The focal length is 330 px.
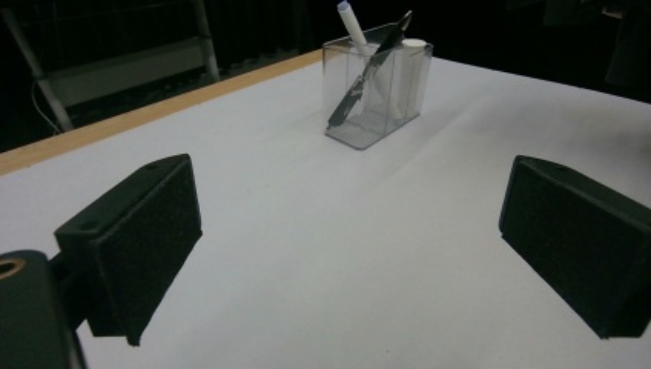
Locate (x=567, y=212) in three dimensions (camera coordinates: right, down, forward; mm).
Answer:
(55, 6, 76)

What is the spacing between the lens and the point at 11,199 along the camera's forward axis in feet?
0.999

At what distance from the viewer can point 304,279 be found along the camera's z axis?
0.233m

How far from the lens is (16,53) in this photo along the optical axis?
4.378 ft

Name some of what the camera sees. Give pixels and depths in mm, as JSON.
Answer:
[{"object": "dark pen", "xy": [361, 82], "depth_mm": 325}]

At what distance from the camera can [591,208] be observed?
0.070 metres

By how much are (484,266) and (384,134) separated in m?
0.190

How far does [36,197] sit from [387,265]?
0.323m

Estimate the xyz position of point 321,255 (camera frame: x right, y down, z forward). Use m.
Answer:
(-0.003, 0.053, 0.249)

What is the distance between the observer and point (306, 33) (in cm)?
159.4

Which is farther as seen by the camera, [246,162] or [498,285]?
[246,162]

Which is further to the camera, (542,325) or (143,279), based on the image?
(542,325)

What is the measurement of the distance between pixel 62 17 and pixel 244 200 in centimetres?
180.7

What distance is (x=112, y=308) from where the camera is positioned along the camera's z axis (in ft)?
0.201

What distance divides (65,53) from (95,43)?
14.2 cm

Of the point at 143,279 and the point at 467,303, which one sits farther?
the point at 467,303

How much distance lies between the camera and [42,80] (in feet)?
4.449

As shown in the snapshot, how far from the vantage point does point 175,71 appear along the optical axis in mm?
1792
